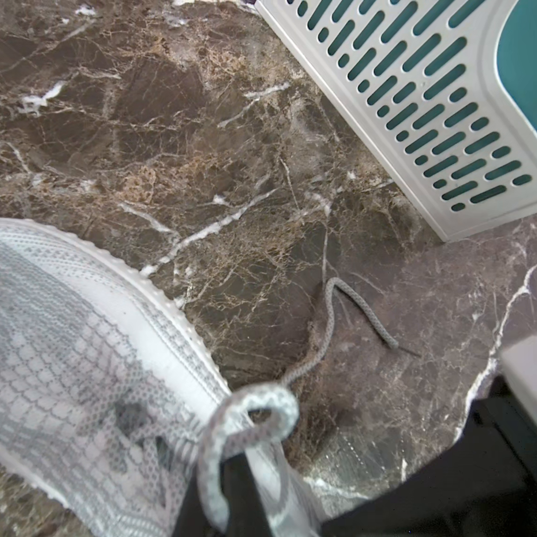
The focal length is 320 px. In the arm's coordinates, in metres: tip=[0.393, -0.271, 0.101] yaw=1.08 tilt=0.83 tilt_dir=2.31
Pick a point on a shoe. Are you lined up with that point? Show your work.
Shoe: at (71, 370)
Going straight down, the gripper lands at: (167, 426)
Error right in the image: about -0.048 m
Error up in the image: about 0.024 m
Image right, in the arm's axes = (cos(yaw), sin(yaw)) = (cos(1.08), sin(1.08)) = (0.471, 0.882)
Image up, in the arm's axes = (-sin(yaw), cos(yaw)) = (-0.882, 0.471)
Move = error right * image right + error up * image up = -0.048 * (0.471, 0.882) + 0.024 * (-0.882, 0.471) = (-0.044, -0.031) m
New position = tip + move = (0.393, -0.271) + (-0.044, -0.031) = (0.349, -0.302) m
Length of the move = sqrt((-0.044)^2 + (-0.031)^2) = 0.054 m
Lined up (within 0.02 m)? 0.054 >= 0.02, so no
